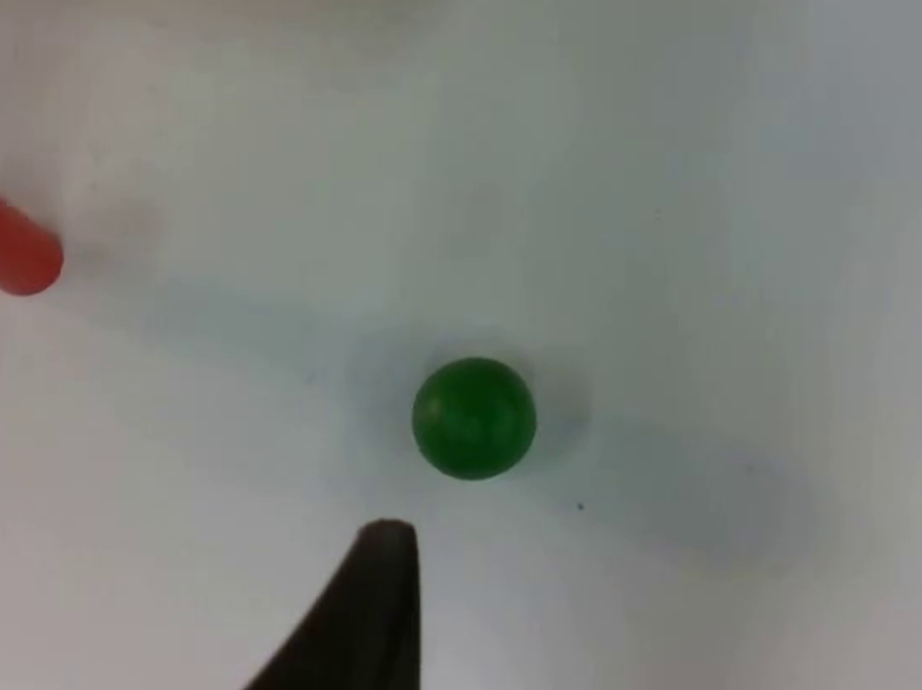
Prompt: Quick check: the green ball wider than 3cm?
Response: Yes

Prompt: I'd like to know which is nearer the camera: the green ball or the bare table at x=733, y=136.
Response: It looks like the green ball is nearer.

